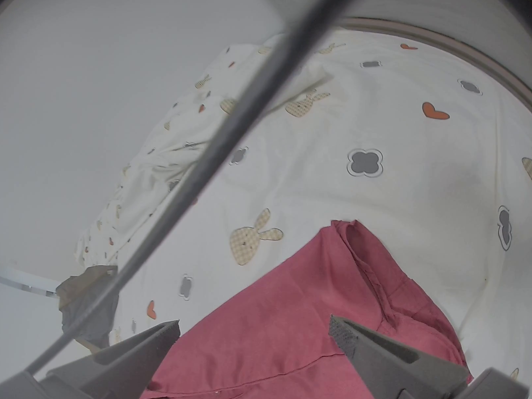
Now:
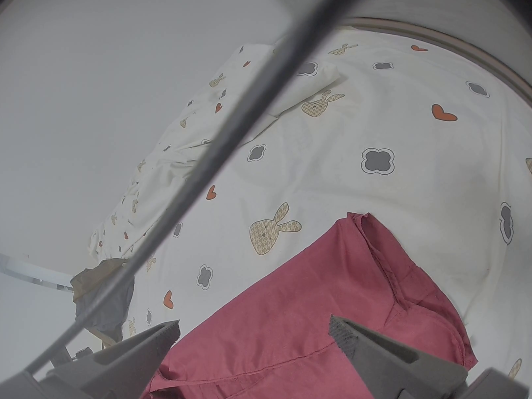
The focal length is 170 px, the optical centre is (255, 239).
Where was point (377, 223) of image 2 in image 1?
[366, 231]
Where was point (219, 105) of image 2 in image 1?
[203, 106]
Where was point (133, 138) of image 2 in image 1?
[118, 141]
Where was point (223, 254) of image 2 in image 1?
[203, 263]
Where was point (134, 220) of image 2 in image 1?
[118, 226]
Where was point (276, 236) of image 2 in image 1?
[256, 245]
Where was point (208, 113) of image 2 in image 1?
[191, 115]
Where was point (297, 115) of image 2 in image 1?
[280, 115]
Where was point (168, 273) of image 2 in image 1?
[151, 281]
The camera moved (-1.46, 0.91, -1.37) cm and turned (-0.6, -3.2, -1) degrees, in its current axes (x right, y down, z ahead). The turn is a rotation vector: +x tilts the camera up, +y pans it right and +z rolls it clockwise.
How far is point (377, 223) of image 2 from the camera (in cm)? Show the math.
Same point in image 1: (366, 231)
Lens distortion: too large to triangulate
Depth ≈ 16.1 cm
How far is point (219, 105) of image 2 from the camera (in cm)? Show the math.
Same point in image 1: (203, 106)
Lens distortion: too large to triangulate
Depth ≈ 41.6 cm
